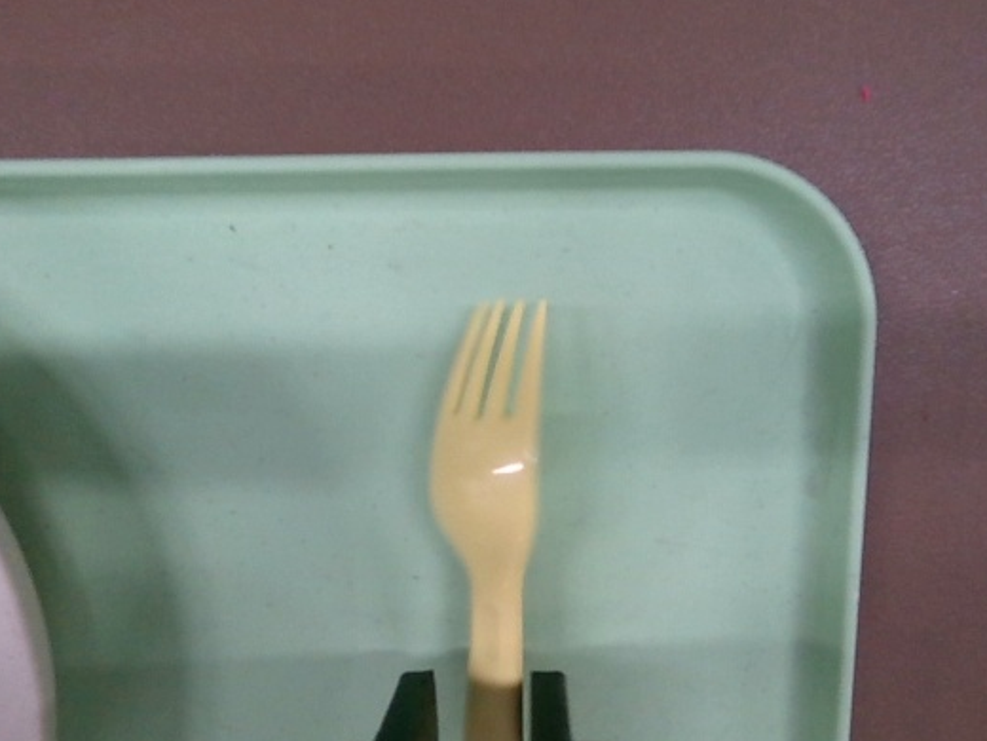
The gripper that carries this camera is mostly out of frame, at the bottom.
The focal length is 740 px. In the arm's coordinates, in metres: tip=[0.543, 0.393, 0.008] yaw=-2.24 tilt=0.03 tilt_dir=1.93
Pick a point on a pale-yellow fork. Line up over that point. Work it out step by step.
Pale-yellow fork: pixel (492, 485)
Where the gripper would land: (482, 713)
Gap right in the picture ≈ 0.003 m
Gap up in the picture ≈ 0.052 m
Picture right, in the arm's axes = (cos(yaw), sin(yaw)) = (cos(-2.24), sin(-2.24)) = (-0.620, -0.784)
Picture up, in the arm's axes = (-sin(yaw), cos(yaw)) = (0.784, -0.620)
Move = gap right · picture right + gap up · picture up = 0.003 · (-0.620, -0.784) + 0.052 · (0.784, -0.620) = (0.039, -0.035) m
Target = tip + move = (0.543, 0.393) + (0.039, -0.035) = (0.582, 0.358) m
Distance to move = √(0.039² + (-0.035)²) = 0.052 m
Lined up to begin with (within 0.02 m)? 0.052 ≥ 0.02, so no
